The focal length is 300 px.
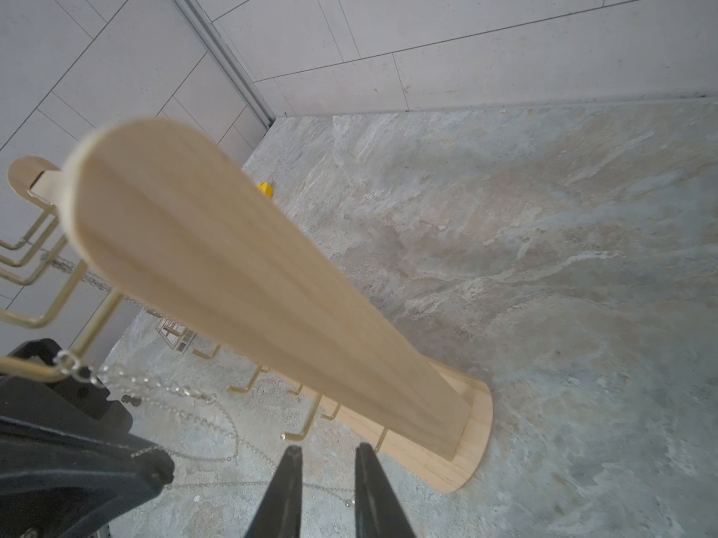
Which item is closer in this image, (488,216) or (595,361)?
(595,361)

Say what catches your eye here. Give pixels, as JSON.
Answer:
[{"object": "necklace", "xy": [114, 372]}]

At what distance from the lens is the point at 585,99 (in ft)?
1.241

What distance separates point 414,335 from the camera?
1.041 ft

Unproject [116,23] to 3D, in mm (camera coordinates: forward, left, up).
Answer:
(525, 442, 417)

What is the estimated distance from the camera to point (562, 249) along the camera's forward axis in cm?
30.0

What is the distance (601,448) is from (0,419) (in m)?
0.345

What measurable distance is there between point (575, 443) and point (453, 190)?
262 millimetres

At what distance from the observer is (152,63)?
1.889 ft

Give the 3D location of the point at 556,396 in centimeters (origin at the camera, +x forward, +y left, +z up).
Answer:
(24.7, -15.1, -9.2)

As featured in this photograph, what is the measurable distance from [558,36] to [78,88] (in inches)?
28.78

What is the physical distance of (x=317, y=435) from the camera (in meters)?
0.308

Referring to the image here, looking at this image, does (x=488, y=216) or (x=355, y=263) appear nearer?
(x=488, y=216)

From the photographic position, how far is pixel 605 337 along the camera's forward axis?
0.254m

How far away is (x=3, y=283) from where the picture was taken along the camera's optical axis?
49.1 centimetres

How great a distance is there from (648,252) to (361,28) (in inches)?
16.75

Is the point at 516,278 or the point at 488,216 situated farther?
the point at 488,216

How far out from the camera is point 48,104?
484 mm
